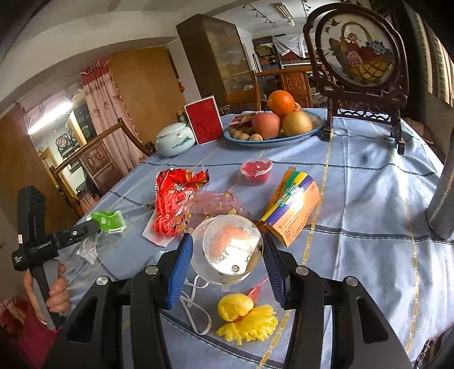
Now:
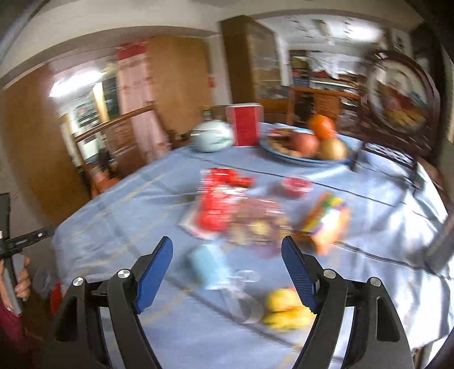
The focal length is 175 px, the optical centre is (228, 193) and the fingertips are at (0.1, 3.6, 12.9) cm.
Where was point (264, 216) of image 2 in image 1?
[217, 211]
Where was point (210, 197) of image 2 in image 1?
[162, 201]
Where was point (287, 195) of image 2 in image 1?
[248, 183]
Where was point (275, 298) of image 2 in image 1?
[227, 306]
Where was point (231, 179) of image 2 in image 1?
[184, 178]
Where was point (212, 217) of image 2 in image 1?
[165, 222]
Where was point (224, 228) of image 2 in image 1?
[176, 231]
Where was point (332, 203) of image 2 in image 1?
[295, 180]
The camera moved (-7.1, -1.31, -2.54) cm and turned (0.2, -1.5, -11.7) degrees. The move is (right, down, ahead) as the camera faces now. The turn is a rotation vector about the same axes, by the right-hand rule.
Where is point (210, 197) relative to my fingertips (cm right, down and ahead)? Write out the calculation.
Match in image 1: (162, 201)
Lens distortion: too large to triangulate
Estimated depth ≈ 29.6 cm
Right of the camera = (x − centre x) × depth / focal length = (210 − 228) × 29.6 / 175 = -3.0 cm
Down from the camera = (y − centre y) × depth / focal length = (197 − 193) × 29.6 / 175 = 0.7 cm
Offset = (right, down, depth) − fingertips = (-3.0, 0.7, 29.6) − (0.1, 3.6, 12.9) = (-3.1, -2.9, 16.7) cm
If I closed now, would that point be between the fingertips? no
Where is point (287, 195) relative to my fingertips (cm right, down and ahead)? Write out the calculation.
Match in image 1: (248, 183)
Lens distortion: too large to triangulate
Estimated depth ≈ 33.9 cm
Right of the camera ≈ 12.0 cm
Down from the camera ≈ 0.5 cm
Offset = (right, down, depth) − fingertips = (12.0, 0.5, 33.9) − (0.1, 3.6, 12.9) = (11.9, -3.1, 21.0) cm
If I closed now, would that point be between the fingertips? no
